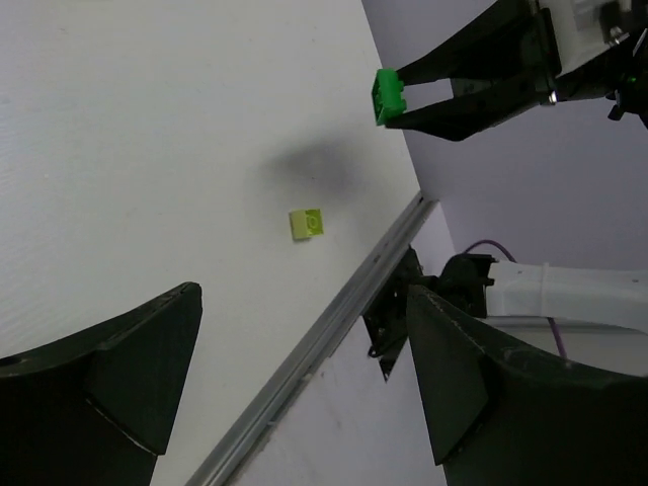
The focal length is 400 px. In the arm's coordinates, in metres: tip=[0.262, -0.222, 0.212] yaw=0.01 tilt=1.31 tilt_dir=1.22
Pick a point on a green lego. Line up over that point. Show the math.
Green lego: pixel (390, 105)
Going straight down, the gripper lands at: (74, 313)
Offset right in the image ≈ 0.162 m
Offset up in the image ≈ 0.180 m
Image right, in the arm's axes = (cos(yaw), sin(yaw)) = (cos(0.01), sin(0.01)) = (1.000, 0.010)
Image up, in the arm's axes = (-sin(yaw), cos(yaw)) = (-0.010, 1.000)
Move = offset right × image right + offset up × image up = 0.162 × (1.000, 0.010) + 0.180 × (-0.010, 1.000) = (0.160, 0.182) m
Target = tip + move = (0.262, -0.222) + (0.160, 0.182) = (0.422, -0.040) m
Distance to move = √(0.160² + 0.182²) = 0.242 m
Lined up before moving (within 0.02 m)? 0.242 ≥ 0.02, so no
